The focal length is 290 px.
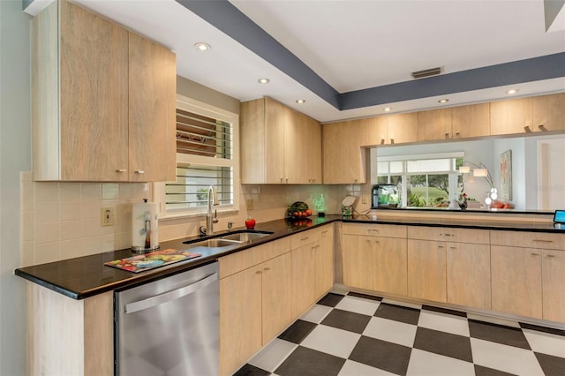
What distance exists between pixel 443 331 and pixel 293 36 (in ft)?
9.28

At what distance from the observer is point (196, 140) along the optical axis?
2547 millimetres

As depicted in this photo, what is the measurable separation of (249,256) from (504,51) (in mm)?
2757

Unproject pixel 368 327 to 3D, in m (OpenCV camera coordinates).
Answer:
(0.79, 1.29, 2.68)

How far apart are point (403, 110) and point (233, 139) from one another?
82.1 inches

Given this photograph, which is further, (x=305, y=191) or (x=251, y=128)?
(x=305, y=191)

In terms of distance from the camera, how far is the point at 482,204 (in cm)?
595

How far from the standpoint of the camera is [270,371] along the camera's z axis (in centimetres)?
207

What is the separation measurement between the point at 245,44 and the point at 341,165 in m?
2.39

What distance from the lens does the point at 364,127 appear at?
3.80 metres

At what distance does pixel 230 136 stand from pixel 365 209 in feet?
7.10

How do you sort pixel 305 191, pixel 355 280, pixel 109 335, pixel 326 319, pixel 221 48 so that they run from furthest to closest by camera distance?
pixel 305 191 > pixel 355 280 > pixel 326 319 > pixel 221 48 > pixel 109 335

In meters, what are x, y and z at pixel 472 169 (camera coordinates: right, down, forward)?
(4.46, -0.45, 6.80)

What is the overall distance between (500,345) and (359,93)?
9.06 ft

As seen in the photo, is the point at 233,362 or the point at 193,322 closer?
the point at 193,322

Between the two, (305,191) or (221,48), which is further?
(305,191)

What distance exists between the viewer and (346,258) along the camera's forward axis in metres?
3.57

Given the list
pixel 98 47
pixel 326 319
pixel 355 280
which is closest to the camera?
pixel 98 47

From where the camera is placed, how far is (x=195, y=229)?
2.50 meters

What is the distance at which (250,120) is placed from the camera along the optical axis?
2.99 metres

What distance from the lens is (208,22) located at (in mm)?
1625

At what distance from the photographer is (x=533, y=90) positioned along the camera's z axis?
2807 mm

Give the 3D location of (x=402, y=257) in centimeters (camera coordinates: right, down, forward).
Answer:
(134, 78, 325)
